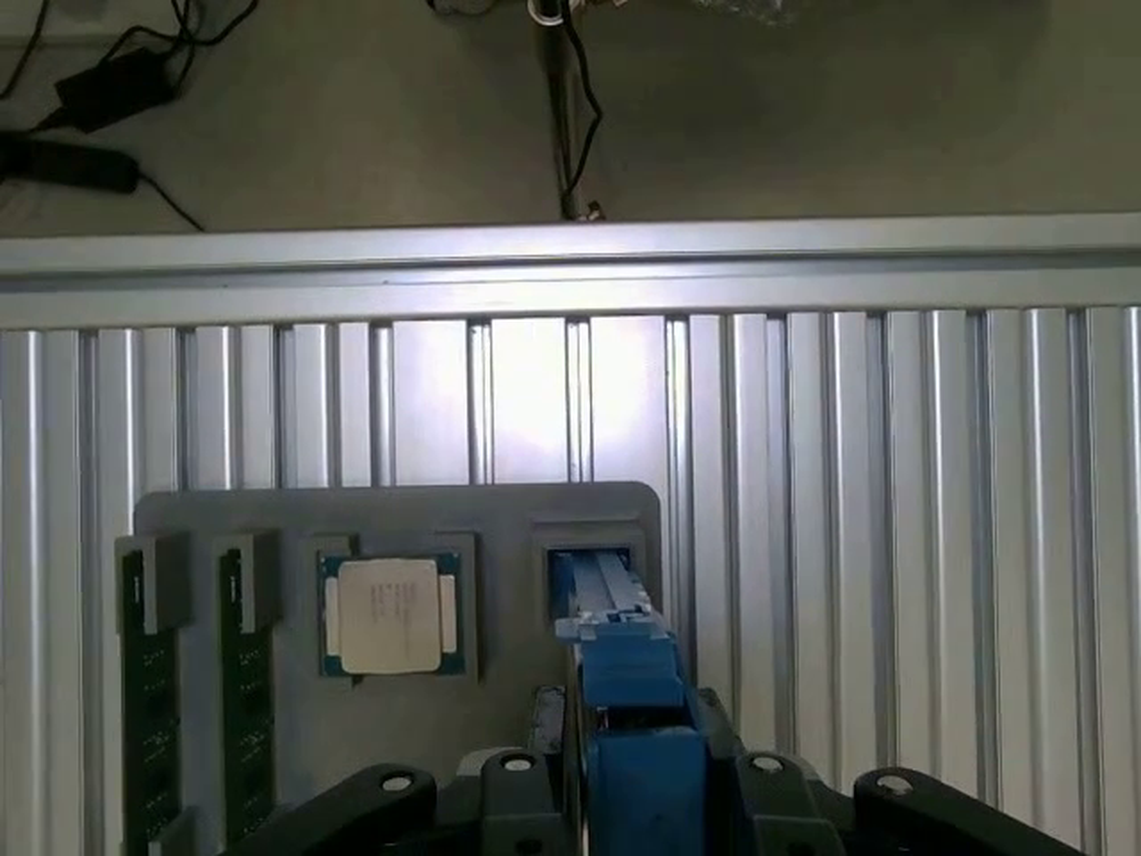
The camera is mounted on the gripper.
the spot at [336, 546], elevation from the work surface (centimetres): 1.6
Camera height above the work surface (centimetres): 27.7
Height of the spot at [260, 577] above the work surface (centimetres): 2.5
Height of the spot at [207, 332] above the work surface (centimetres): 0.0
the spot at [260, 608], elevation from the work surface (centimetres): 2.6
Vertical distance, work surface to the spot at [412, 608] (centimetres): 2.2
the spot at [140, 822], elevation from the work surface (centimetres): 2.8
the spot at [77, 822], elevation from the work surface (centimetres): 0.0
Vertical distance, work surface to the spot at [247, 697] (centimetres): 2.2
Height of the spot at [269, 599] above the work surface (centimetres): 1.8
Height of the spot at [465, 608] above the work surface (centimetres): 1.9
